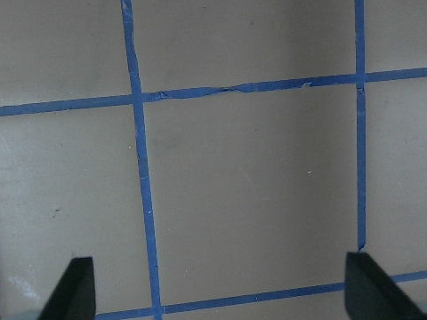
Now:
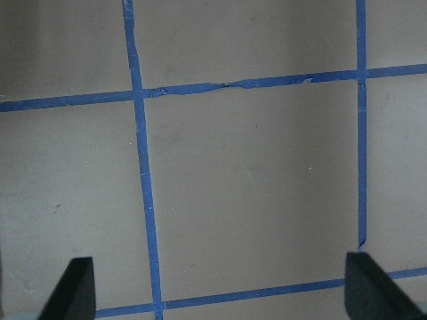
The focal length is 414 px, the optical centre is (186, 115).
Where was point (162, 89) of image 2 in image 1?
[161, 93]
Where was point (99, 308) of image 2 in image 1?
[98, 313]
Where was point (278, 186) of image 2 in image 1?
[278, 190]
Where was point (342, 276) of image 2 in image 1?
[343, 278]
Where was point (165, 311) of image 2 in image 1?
[164, 315]
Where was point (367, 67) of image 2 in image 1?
[366, 70]
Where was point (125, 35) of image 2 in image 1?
[125, 39]
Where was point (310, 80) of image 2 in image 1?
[309, 84]
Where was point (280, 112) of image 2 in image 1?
[279, 116]
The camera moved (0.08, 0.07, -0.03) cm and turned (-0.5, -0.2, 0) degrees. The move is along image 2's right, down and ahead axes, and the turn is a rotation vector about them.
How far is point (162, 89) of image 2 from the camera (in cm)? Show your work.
Same point in image 1: (161, 93)
Lens distortion: small
With the camera's turn undone = (161, 93) rotated by (0.5, 0.2, 0) degrees = (162, 89)
Disparity in x = 162 - 162 = 0 px, too small to triangulate
Depth ~ 42.0 cm
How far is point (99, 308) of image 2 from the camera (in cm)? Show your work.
Same point in image 1: (98, 313)
Lens distortion: small
With the camera's turn undone = (98, 313) rotated by (0.5, 0.2, 0) degrees = (100, 308)
Disparity in x = 100 - 99 = 1 px, too small to triangulate
Depth ~ 45.5 cm
